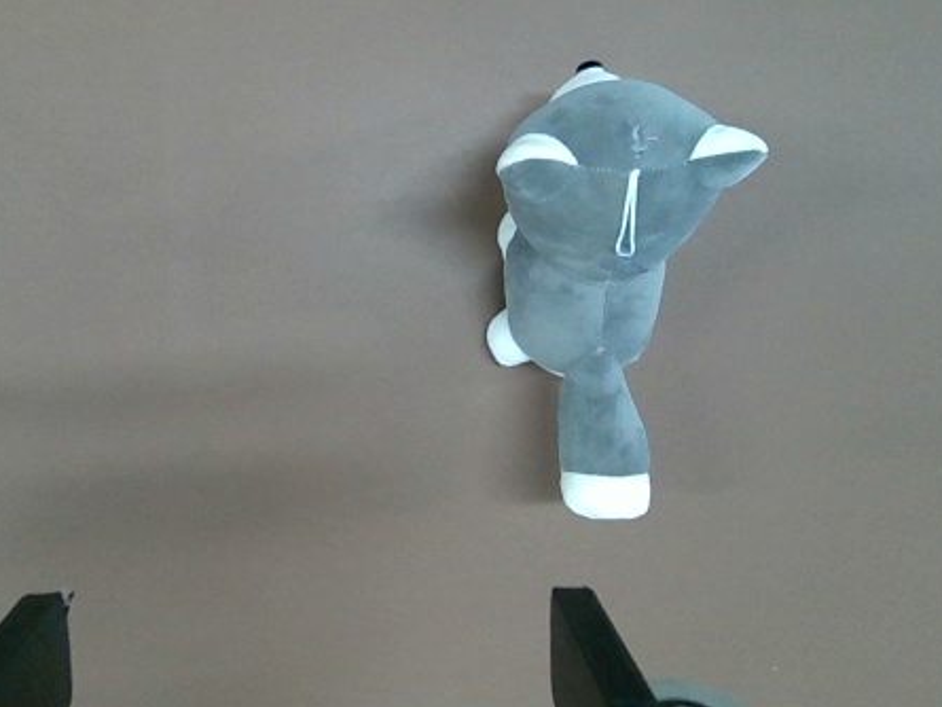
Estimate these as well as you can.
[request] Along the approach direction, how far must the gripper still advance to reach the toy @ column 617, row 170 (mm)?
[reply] about 271 millimetres
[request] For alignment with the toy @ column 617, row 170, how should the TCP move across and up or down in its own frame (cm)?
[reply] 14.4 centimetres to the right, then 9.9 centimetres up
